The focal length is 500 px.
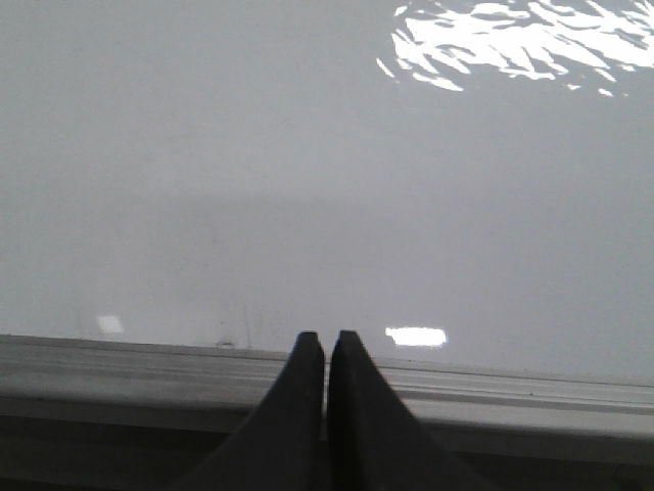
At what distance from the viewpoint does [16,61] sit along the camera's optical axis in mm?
184

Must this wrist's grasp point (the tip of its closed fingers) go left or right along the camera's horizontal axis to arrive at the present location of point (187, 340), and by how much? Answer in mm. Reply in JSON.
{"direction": "left", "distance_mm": 46}

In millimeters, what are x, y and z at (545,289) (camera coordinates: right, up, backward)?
(72, -21, -167)

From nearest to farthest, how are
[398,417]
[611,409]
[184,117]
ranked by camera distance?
[398,417], [611,409], [184,117]

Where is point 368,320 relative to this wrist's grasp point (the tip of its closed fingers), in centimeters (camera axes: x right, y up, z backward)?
(1.4, 0.2, -4.9)

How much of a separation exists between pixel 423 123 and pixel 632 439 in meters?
0.119

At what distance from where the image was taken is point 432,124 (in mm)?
177

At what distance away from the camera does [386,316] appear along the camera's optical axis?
16.5 centimetres

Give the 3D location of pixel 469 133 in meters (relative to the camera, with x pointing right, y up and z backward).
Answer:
(0.050, 0.032, -0.179)

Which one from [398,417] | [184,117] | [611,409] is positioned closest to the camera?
[398,417]

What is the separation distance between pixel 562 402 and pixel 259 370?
3.78 inches

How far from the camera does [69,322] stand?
0.171 meters

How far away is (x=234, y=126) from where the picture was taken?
0.177m

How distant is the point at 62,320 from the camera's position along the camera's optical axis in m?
0.171

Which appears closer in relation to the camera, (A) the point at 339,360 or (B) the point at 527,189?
(A) the point at 339,360

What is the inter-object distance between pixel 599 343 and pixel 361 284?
0.251ft

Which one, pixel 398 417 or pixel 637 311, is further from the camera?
pixel 637 311

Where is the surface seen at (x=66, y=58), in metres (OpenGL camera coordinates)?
(-0.094, 0.060, -0.183)

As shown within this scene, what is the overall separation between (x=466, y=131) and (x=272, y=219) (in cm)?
7.5

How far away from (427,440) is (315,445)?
0.016 metres

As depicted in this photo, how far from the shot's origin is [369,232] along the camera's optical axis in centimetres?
17.0

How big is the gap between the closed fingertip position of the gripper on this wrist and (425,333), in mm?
59

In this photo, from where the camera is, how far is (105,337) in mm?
170

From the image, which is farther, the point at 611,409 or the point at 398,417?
the point at 611,409

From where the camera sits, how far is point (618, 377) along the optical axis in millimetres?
158

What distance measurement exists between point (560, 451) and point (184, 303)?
0.127 m

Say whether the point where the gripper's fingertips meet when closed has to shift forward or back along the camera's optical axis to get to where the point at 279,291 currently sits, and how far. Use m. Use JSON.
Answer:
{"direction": "forward", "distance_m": 0.052}
